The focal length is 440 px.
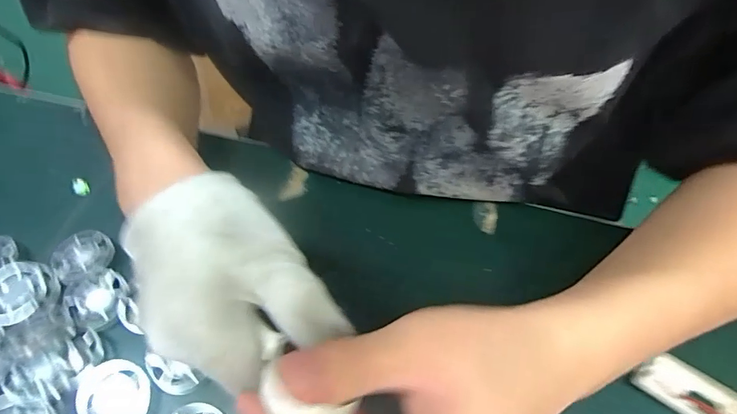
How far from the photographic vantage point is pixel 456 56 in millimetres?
214

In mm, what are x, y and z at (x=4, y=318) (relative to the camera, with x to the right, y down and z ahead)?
(-234, 71, 265)

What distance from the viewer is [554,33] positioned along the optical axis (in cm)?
20.3

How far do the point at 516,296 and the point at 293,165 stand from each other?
0.192 metres

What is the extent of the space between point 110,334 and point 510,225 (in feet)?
0.937

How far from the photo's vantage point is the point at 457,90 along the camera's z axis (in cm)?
22.7

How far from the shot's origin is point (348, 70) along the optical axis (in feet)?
0.852

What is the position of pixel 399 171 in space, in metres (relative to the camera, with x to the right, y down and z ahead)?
(0.021, -0.025, 0.312)

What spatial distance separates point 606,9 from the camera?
0.193 m

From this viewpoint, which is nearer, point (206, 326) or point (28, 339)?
point (206, 326)

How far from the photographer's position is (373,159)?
31.8 cm

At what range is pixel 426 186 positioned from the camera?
31.8 cm

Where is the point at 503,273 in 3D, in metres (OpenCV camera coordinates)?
(0.093, 0.047, 0.308)

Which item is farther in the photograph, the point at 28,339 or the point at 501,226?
the point at 501,226

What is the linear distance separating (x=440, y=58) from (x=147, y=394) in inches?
9.77

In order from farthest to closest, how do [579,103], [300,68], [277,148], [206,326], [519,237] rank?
[277,148], [519,237], [300,68], [579,103], [206,326]

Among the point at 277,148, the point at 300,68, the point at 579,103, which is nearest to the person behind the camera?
the point at 579,103

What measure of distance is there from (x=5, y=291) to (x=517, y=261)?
346mm

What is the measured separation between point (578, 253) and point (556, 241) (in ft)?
0.053

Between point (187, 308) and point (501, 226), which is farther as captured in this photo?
point (501, 226)

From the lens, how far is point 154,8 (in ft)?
0.905

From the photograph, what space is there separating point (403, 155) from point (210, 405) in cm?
19.8

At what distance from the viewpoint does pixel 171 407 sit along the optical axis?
0.246 m
